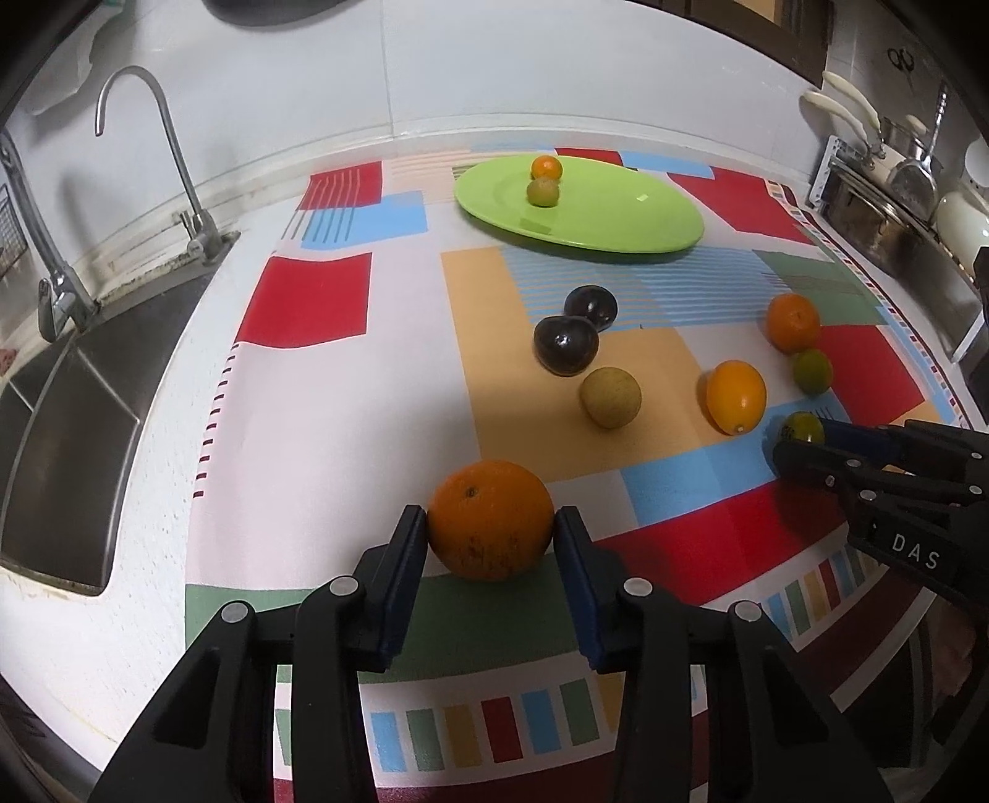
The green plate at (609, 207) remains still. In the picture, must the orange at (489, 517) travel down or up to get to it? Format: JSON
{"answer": "up"}
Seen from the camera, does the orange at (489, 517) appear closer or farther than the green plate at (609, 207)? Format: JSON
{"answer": "closer"}
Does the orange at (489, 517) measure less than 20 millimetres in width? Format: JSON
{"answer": false}
